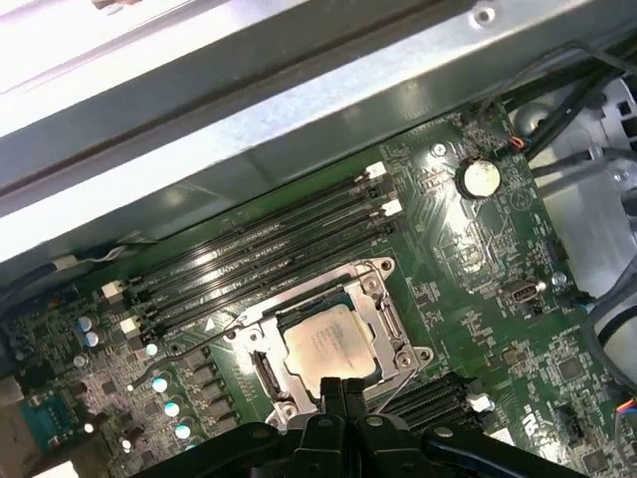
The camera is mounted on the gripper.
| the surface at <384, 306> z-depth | 22 centimeters |
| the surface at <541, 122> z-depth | 23 centimeters |
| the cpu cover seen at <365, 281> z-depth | 21 centimeters |
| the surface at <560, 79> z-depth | 23 centimeters |
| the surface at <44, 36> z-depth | 23 centimeters |
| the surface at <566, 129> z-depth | 24 centimeters |
